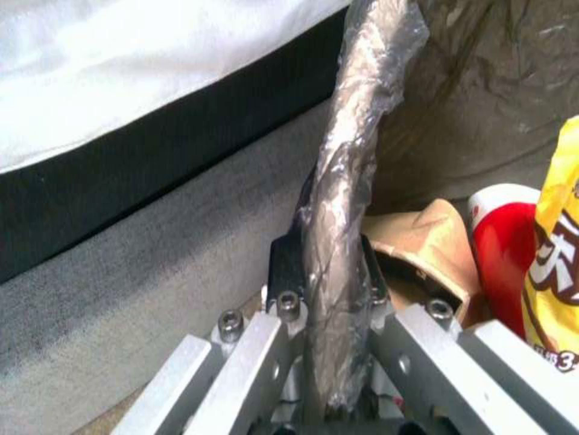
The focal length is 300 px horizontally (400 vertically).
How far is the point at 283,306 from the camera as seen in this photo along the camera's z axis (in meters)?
0.099
